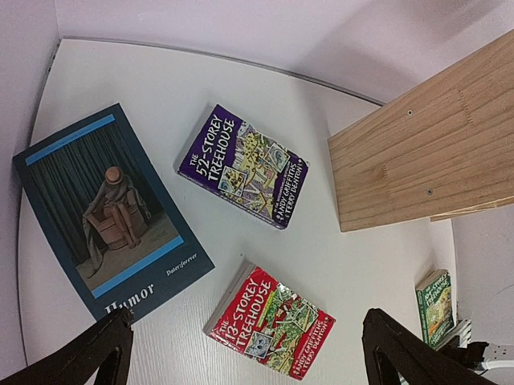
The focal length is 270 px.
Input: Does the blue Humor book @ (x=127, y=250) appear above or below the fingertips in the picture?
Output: Above
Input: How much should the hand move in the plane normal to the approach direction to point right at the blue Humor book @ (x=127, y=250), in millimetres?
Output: Left 157 millimetres, down 121 millimetres
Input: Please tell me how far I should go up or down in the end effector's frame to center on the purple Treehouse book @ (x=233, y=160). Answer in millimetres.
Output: Down 59 millimetres
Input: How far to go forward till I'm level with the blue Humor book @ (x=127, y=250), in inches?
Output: 7.5 inches
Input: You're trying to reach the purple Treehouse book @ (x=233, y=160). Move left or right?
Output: Left
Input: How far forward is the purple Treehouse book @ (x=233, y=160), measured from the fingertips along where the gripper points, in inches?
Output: 13.6 inches
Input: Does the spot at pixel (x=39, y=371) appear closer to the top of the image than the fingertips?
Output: No
